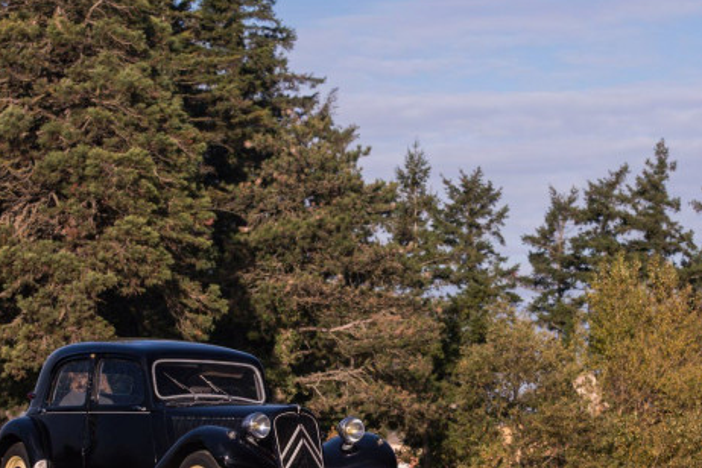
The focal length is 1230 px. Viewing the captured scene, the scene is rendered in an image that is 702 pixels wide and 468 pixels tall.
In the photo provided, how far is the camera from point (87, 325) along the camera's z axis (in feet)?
106

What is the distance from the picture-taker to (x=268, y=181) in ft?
157

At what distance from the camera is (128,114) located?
117ft

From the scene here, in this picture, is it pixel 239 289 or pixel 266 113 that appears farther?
pixel 266 113

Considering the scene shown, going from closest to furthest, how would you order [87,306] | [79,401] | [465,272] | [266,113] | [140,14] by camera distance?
1. [79,401]
2. [87,306]
3. [140,14]
4. [266,113]
5. [465,272]

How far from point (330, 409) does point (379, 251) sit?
7297 millimetres

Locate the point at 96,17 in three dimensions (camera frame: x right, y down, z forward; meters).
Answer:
(-7.65, -6.51, 37.80)

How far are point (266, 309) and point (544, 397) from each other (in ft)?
33.3

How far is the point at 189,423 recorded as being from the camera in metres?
13.5

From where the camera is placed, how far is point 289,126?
49.2m

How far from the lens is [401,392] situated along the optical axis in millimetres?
41928

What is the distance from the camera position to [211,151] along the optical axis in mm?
51994

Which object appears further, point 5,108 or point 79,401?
point 5,108

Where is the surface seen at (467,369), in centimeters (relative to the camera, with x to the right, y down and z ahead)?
(436, 510, 4563)

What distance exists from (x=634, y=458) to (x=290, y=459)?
2365 centimetres

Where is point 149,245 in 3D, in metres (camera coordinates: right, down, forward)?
(-5.57, 0.33, 34.37)

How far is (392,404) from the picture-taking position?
1647 inches

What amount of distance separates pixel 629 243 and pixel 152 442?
61.2 meters

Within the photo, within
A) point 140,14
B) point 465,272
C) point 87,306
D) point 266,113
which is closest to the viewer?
point 87,306

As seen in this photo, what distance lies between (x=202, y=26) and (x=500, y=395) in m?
25.0

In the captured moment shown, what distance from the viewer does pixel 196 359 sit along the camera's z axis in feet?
47.8

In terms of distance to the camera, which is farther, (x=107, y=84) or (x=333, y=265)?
(x=333, y=265)

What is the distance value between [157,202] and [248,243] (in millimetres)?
8520
